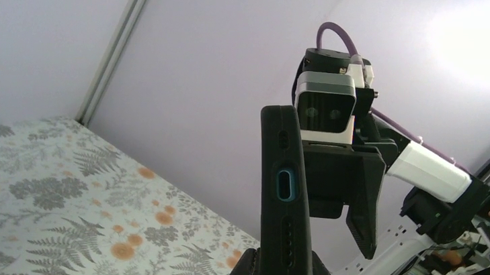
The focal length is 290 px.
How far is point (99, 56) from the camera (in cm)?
76.0
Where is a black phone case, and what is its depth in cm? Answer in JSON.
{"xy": [286, 258], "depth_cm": 6.6}
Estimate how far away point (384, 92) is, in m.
0.754
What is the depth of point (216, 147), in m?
0.836
